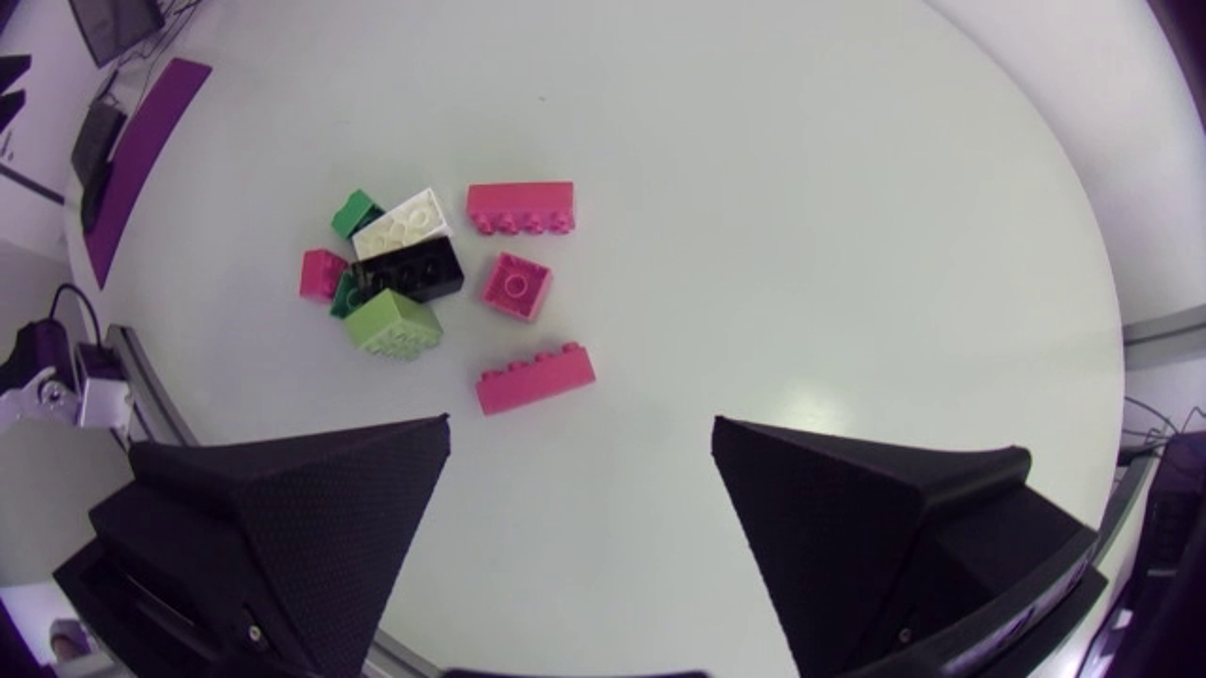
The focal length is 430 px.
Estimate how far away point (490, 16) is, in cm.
30.7
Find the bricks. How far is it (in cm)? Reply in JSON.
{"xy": [536, 377], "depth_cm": 22.3}
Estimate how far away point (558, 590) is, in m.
0.231
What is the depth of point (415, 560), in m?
0.237
